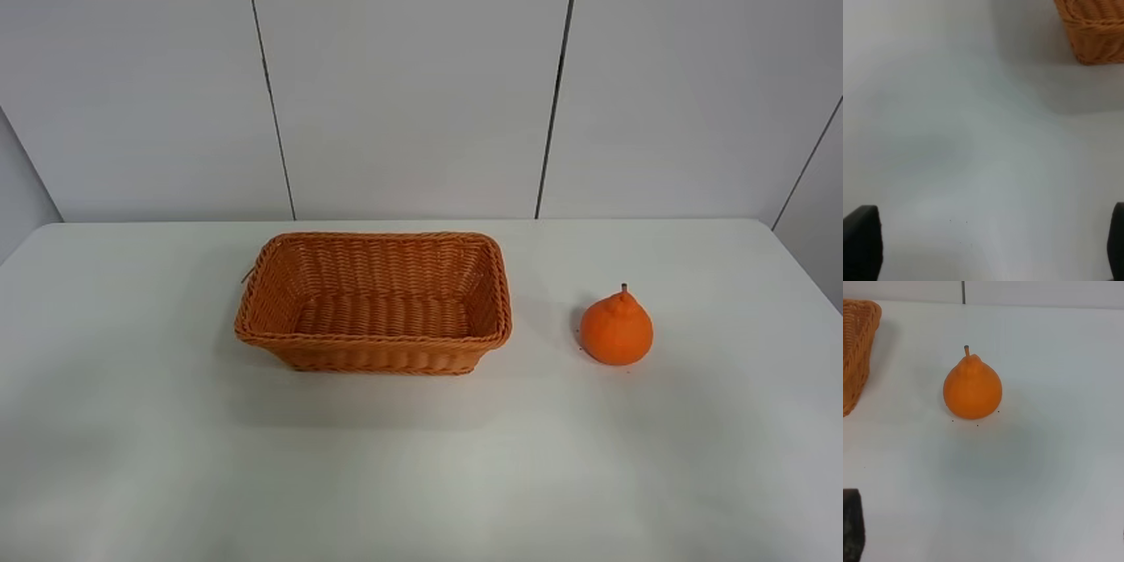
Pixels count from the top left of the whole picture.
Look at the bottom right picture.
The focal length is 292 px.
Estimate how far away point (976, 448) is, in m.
0.432
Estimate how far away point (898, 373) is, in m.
0.548
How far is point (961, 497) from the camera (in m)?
0.382
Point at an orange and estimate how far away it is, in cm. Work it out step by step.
Pixel: (972, 389)
Edge pixels: (951, 370), (993, 411)
Size in pixels = √((993 − 951)² + (411 − 370)²) = 59 px
True size ≈ 9.3 cm
Distance from the camera = focal length × true size / size in pixels = 292 × 9.3 / 59 = 46.0 cm
